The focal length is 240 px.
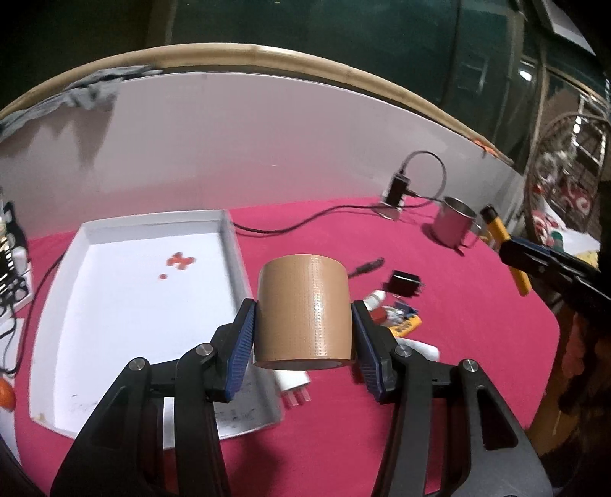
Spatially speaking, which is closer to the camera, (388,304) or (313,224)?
(388,304)

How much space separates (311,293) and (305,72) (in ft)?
1.45

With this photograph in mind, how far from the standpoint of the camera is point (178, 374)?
2.36 inches

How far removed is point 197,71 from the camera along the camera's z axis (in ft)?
0.90

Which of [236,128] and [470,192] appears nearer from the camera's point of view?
[236,128]

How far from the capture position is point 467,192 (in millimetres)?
870

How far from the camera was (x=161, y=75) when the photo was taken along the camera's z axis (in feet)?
0.75

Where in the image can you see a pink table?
(496, 347)

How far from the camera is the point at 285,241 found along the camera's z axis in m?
0.38

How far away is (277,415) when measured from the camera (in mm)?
147

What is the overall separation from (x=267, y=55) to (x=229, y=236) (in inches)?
12.56

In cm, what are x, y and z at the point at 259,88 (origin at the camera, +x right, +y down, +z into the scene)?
(-6.9, -26.4, 31.2)

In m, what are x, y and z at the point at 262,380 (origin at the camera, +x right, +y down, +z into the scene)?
(-0.035, 0.117, 0.186)

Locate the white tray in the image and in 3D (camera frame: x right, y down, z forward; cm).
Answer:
[233, 245], at (-8.8, -0.6, 29.4)

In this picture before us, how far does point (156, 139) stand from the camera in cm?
28.7

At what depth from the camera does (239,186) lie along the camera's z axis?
409 mm

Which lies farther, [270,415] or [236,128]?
[236,128]

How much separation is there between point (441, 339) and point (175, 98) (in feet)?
1.70

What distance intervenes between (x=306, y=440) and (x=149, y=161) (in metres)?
0.42
